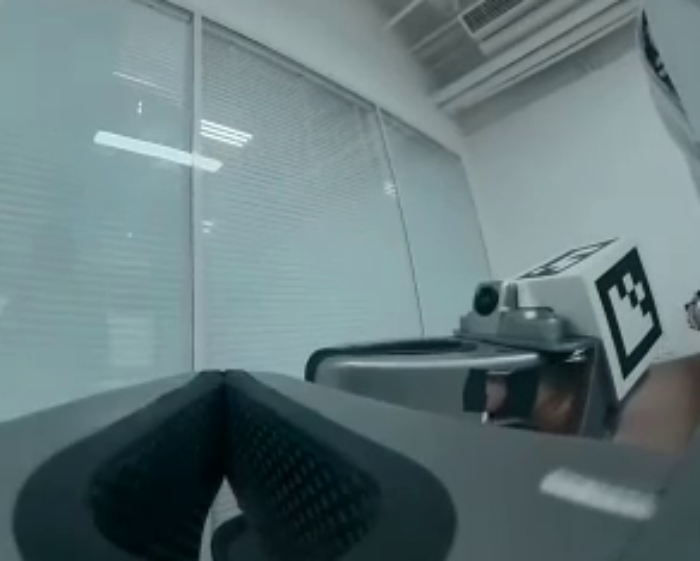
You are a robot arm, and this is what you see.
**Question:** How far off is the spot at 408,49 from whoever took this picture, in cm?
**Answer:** That's 256 centimeters.

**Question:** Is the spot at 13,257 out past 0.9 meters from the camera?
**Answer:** Nope

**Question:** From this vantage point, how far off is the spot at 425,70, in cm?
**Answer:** Somewhere near 272 centimeters.

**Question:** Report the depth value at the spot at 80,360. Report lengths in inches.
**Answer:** It's about 24 inches away.

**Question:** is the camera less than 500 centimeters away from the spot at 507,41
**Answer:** Yep

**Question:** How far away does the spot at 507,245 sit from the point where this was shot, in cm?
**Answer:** About 266 centimeters.

